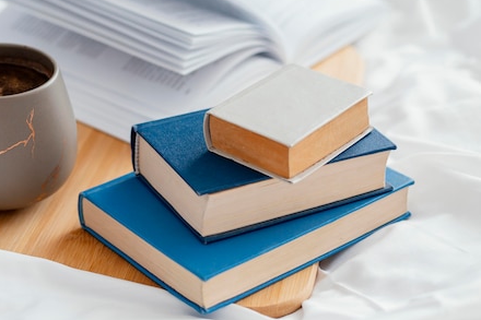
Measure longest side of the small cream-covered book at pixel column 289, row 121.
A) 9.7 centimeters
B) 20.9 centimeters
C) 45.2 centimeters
A
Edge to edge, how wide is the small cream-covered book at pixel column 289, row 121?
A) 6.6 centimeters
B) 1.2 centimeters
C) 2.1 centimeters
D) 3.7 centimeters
A
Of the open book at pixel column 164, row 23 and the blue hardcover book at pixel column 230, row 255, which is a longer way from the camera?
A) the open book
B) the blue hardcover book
A
